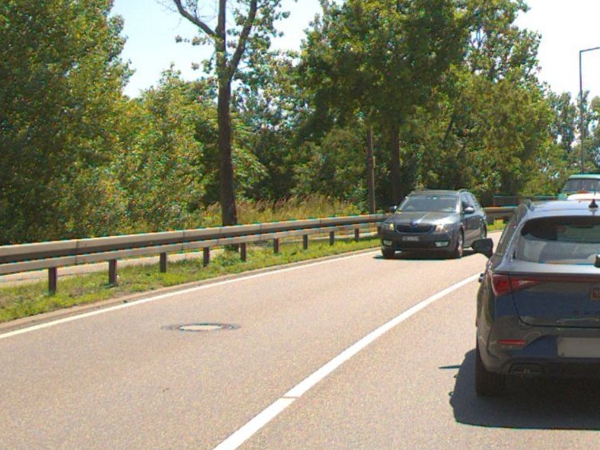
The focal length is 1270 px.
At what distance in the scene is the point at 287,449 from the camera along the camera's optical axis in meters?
7.67

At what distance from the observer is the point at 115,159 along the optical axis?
30.4m

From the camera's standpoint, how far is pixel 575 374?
8.52 meters

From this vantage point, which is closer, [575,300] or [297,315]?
[575,300]

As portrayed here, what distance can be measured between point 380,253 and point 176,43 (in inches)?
266

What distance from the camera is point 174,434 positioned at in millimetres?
8301

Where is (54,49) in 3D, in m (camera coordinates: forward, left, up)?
(27.86, 5.12, 3.54)

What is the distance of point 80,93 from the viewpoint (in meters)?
27.8

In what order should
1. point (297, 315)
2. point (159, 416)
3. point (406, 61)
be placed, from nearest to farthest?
point (159, 416), point (297, 315), point (406, 61)

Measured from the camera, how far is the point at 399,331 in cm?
1389

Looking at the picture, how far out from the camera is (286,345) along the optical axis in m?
12.8

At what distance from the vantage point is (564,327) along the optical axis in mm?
8432

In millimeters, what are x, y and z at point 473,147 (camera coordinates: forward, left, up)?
(54252, -7364, 3158)

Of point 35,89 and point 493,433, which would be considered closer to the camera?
point 493,433

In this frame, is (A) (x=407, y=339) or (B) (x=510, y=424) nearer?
(B) (x=510, y=424)

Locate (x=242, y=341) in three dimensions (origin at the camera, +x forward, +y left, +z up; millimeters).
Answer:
(12914, 553, -1101)

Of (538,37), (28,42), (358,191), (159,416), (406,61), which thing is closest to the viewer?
(159,416)

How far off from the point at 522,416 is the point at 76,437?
2889 millimetres

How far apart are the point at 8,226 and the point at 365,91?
12.3m

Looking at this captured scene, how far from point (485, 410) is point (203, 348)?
167 inches

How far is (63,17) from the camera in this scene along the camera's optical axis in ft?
90.6

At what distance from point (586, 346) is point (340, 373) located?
111 inches

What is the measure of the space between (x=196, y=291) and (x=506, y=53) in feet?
143
